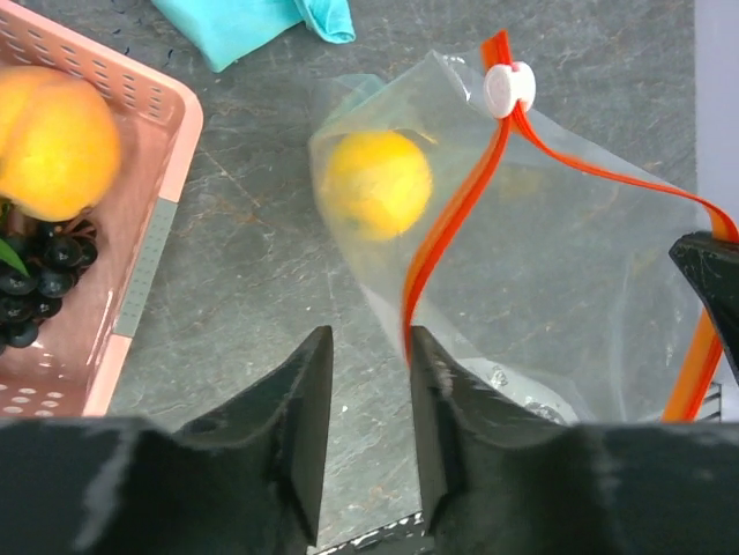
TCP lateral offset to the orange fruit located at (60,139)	160 mm left
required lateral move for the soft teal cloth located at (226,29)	left
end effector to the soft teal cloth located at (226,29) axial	248 mm
